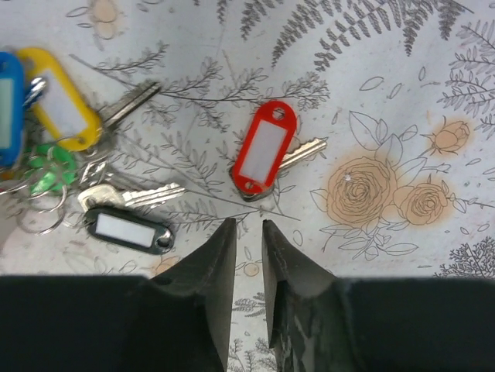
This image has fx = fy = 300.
**Tell me how far the end effector's fingertips are from the yellow tag seen at (63, 111). Use inches. Answer in a sentence.**
The distance separating the yellow tag seen at (63, 111) from the fingertips is 4.0 inches.

**Tell me how far the end effector's fingertips are from the blue tag seen at (9, 116). Use inches. Answer in a sentence.**
The distance separating the blue tag seen at (9, 116) from the fingertips is 4.5 inches.

**Tell me how far the end effector's fingertips are from the red tag seen at (268, 137). Use inches. Answer in a sentence.**
The distance separating the red tag seen at (268, 137) from the fingertips is 1.8 inches.

